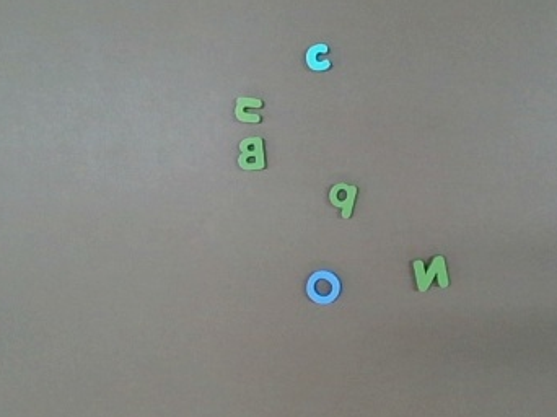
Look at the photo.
The estimated depth of point [210, 290] from the camera is 63.2 centimeters.
The estimated depth of point [334, 170] from the camera is 61.6 centimeters.
The estimated depth of point [207, 403] from the camera is 63.9 centimeters.
The estimated depth of point [263, 170] from the camera is 62.2 centimeters.
The estimated depth of point [407, 59] from the camera is 60.5 centimeters.
The estimated depth of point [390, 129] from the camera is 61.0 centimeters.
